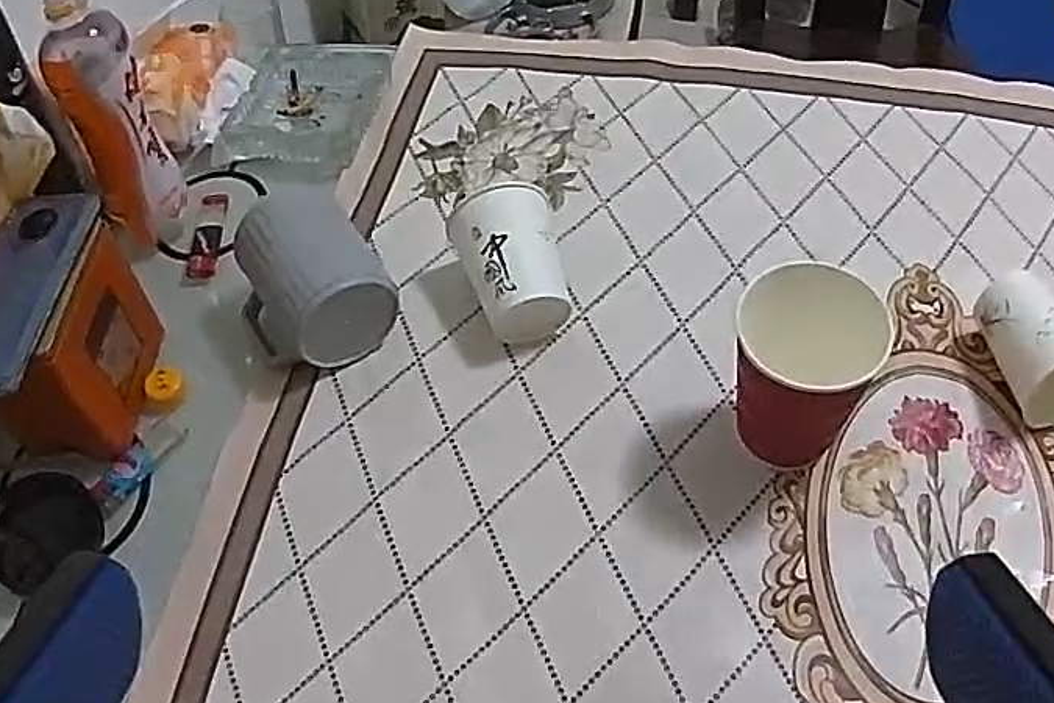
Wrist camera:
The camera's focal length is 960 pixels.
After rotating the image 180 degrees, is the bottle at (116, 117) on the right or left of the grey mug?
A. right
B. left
A. right
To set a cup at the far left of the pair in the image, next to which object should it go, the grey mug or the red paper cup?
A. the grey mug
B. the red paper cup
A. the grey mug
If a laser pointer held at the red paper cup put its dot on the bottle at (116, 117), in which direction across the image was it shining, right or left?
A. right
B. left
B. left
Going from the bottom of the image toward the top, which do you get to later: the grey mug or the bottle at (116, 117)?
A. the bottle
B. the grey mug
A. the bottle
